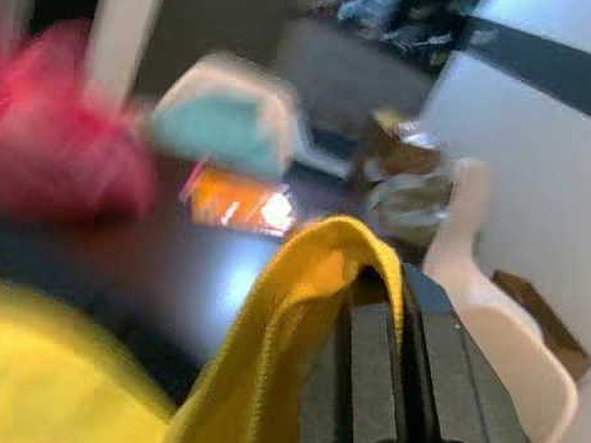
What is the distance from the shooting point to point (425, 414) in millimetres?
69

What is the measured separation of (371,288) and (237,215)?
0.76 meters

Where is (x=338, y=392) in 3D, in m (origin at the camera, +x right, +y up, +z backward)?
(0.006, -0.024, -0.072)

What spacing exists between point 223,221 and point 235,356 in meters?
0.69

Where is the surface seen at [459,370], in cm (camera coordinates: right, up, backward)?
(2.4, -2.2, -7.3)

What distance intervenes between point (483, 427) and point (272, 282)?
49 mm

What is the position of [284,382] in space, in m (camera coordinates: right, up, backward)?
(-0.002, -0.030, -0.097)

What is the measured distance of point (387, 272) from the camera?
87 mm

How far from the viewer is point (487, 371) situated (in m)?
0.07

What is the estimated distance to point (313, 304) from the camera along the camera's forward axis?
98 mm

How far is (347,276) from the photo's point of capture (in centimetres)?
9.8

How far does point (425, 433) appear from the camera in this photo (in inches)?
2.67

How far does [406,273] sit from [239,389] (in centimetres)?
4.2

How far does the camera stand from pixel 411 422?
75 millimetres

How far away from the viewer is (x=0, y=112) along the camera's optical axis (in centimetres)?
49.0

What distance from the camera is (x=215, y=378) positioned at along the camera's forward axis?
0.10m
